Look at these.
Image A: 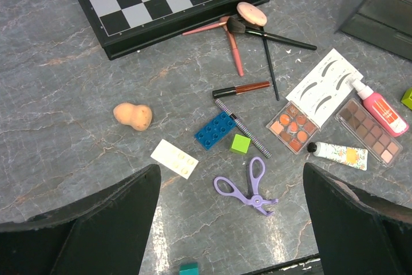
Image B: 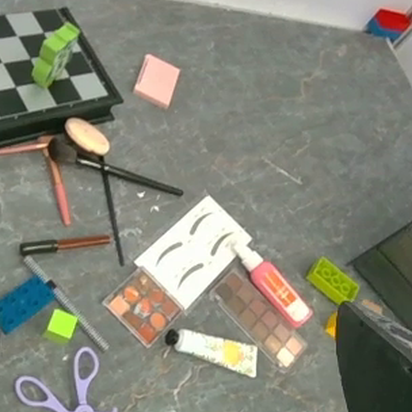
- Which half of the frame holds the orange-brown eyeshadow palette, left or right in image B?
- left
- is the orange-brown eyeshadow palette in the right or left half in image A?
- right
